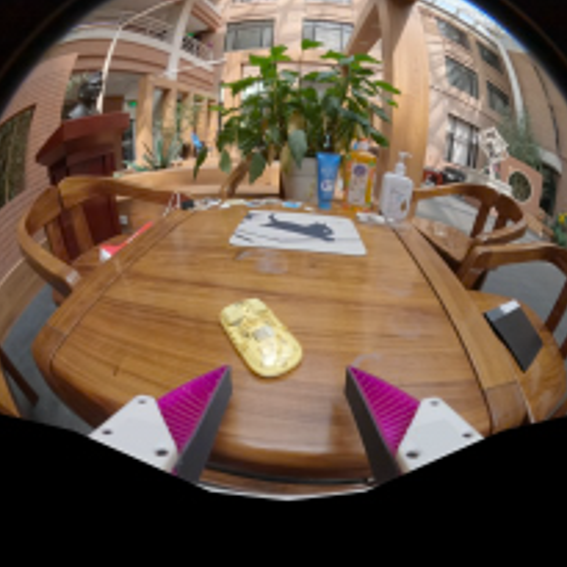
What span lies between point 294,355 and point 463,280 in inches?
28.26

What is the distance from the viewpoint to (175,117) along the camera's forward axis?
15.188ft

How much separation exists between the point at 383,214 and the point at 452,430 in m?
0.66

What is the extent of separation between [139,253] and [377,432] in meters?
0.47

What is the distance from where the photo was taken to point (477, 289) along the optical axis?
117.0cm

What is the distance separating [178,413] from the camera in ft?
0.31

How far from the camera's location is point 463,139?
15.631 ft

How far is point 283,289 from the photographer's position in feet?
1.09

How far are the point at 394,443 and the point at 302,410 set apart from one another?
0.416 ft

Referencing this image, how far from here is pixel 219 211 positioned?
60.3 centimetres

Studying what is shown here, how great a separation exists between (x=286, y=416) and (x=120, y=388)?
0.537ft

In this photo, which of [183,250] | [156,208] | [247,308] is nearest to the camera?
[247,308]

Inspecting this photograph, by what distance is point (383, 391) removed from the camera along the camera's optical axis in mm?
120

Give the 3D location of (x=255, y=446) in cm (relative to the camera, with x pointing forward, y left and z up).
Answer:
(15.6, 2.2, -12.7)

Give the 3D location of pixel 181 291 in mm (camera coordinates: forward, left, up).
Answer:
(316, 142, -12)

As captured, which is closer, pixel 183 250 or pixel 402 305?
pixel 402 305

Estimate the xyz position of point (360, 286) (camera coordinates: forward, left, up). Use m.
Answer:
(0.345, -0.114, -0.004)

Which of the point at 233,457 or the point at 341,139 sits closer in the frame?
the point at 233,457

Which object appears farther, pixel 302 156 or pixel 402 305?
pixel 302 156

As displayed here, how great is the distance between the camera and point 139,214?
6.033ft

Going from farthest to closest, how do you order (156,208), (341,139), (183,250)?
1. (156,208)
2. (341,139)
3. (183,250)

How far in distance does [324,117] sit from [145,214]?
1716mm

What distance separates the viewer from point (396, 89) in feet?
2.45
